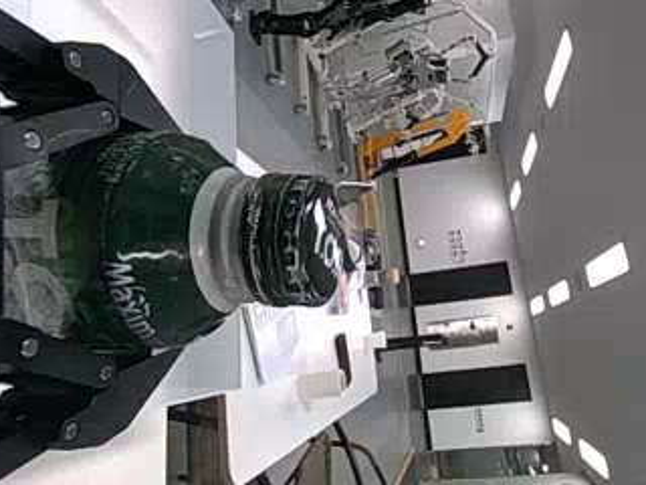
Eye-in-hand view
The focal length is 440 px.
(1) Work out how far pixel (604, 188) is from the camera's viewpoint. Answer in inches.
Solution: 165.1 inches
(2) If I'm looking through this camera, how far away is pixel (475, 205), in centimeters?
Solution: 1003.7 centimeters
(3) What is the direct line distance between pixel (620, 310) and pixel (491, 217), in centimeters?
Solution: 588.8 centimeters
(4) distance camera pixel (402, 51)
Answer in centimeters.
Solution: 373.1 centimeters
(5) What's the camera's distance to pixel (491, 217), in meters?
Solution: 9.863 meters
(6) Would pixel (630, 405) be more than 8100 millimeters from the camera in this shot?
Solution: no
